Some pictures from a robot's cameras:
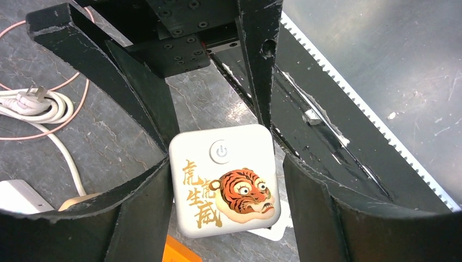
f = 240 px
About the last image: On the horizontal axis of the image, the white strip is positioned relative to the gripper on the right.
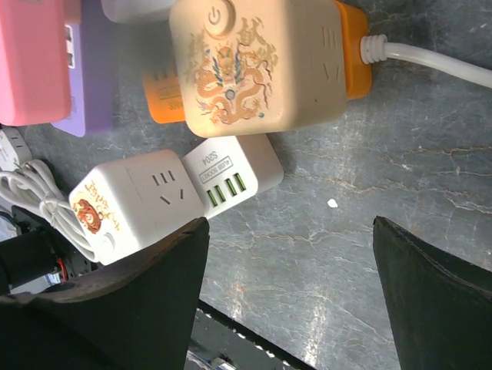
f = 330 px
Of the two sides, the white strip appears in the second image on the left.
